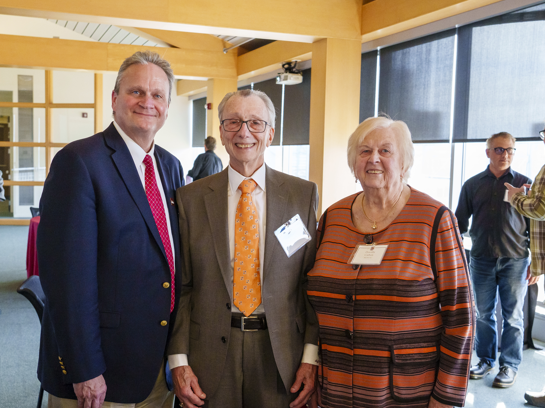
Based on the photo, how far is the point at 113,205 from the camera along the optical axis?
5.17 feet

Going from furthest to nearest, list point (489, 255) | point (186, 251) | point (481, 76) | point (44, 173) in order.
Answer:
point (44, 173) → point (481, 76) → point (489, 255) → point (186, 251)

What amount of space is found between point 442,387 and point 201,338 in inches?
32.4

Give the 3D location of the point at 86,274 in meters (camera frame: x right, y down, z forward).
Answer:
(-0.60, 0.23, 1.51)

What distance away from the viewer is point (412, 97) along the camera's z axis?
617 centimetres

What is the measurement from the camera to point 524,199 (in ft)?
11.0

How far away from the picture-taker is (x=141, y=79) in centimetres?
171

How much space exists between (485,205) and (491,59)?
1.94 metres

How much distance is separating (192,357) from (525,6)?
4709 mm

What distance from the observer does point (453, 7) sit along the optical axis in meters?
5.13

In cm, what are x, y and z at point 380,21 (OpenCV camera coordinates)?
(135, -229, 611)

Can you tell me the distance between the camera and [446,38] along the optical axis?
5685 mm

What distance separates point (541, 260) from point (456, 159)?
2.57 m

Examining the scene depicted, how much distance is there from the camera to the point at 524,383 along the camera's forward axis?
3.87 m

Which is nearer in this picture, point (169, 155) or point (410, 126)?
point (169, 155)

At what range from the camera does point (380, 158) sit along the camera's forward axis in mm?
1739

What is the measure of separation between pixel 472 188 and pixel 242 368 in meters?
3.09

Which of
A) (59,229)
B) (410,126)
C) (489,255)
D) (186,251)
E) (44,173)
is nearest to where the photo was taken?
(59,229)

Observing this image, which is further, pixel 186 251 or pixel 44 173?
pixel 44 173

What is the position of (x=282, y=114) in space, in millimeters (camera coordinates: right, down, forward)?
(190, -1779, 9628)

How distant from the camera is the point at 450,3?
5093mm

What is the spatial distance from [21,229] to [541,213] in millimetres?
11360
